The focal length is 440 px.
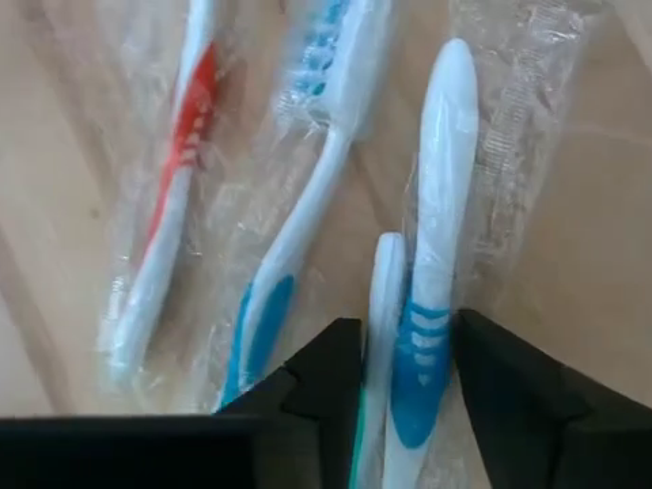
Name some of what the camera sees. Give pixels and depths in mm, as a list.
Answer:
- blue grip (273,315): 112 mm
- red grip (193,109): 120 mm

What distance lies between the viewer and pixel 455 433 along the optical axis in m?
0.107

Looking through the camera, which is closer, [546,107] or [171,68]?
[546,107]

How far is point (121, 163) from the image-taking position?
0.433 feet

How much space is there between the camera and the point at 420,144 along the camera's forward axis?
101mm

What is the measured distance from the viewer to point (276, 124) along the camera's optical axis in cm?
11.7

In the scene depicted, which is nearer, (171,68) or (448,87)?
(448,87)

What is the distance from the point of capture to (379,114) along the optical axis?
108 mm

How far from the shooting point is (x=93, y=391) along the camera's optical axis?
5.45 inches

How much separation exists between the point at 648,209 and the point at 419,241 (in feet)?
0.172

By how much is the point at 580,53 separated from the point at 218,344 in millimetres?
117

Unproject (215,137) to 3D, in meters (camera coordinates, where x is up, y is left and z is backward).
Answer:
(0.029, 0.030, -0.123)

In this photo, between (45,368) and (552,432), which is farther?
(45,368)

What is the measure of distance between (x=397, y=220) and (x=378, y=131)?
0.023 m

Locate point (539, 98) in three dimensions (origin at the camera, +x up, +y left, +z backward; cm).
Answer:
(3.4, -5.0, -9.8)

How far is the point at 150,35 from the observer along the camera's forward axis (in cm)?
12.7

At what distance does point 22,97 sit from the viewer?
0.141m

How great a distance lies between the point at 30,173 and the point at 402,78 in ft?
0.378
